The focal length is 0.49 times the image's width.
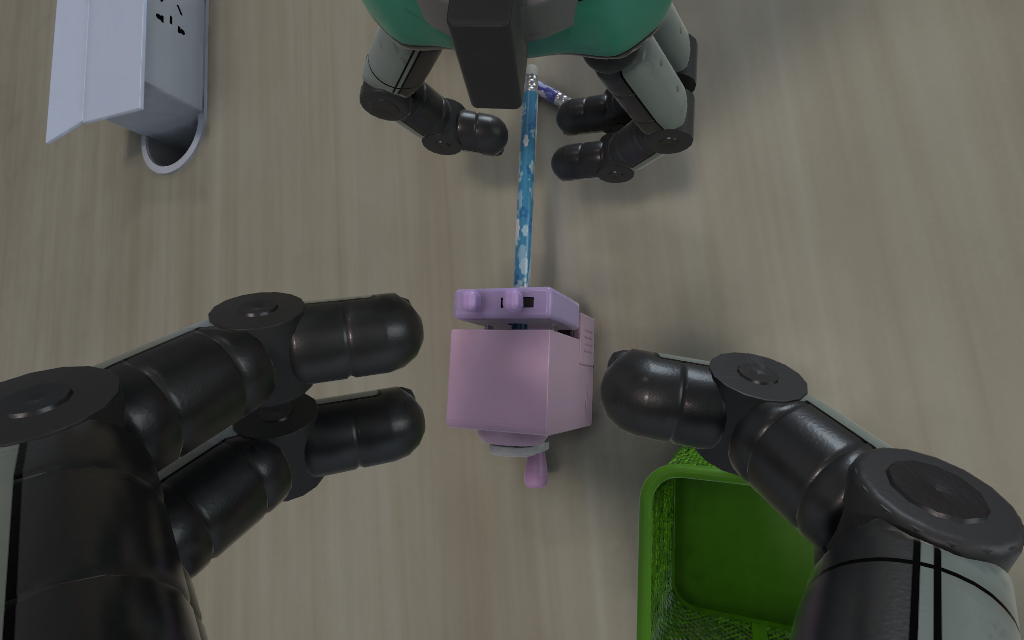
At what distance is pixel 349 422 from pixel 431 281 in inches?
8.92

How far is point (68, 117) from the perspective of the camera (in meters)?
0.40

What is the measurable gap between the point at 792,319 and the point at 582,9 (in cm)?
18.1

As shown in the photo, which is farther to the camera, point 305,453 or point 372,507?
point 372,507

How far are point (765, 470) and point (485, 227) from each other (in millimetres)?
249

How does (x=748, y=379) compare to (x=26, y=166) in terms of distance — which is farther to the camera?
(x=26, y=166)

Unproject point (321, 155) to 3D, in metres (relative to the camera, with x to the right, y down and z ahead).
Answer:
(-0.138, -0.119, 0.377)

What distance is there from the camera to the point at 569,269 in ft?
0.96

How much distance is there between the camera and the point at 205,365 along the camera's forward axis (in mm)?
80

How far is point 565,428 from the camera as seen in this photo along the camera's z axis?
23.2 cm

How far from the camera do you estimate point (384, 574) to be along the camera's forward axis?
1.030ft

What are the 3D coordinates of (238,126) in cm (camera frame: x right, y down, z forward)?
(-21.8, -15.4, 41.5)

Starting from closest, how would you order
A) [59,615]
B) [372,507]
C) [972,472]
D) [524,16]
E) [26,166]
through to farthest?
[59,615]
[524,16]
[972,472]
[372,507]
[26,166]

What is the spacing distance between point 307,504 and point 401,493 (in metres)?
0.07

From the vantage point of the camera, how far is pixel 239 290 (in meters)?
0.39

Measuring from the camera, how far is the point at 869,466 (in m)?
0.08

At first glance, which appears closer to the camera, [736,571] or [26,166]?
[736,571]

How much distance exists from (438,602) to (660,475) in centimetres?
19.0

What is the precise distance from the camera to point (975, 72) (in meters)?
0.23

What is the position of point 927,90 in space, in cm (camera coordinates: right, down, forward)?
(18.9, -10.5, 23.8)

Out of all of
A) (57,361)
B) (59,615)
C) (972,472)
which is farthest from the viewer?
(57,361)

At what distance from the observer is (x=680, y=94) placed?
7.16 inches

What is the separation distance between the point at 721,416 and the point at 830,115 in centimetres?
22.3
